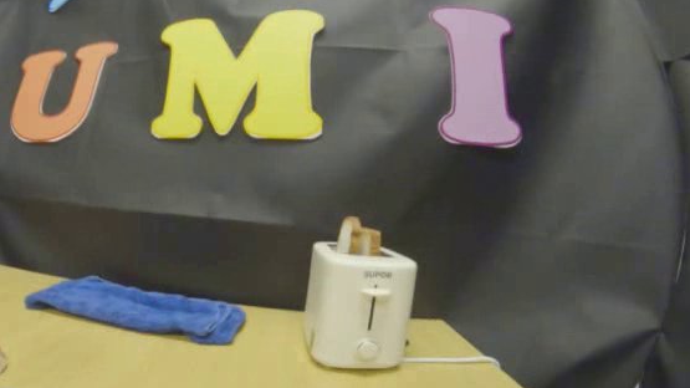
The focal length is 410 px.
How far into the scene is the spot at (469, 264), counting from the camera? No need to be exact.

About 0.68 m.

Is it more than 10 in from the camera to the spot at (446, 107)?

Yes

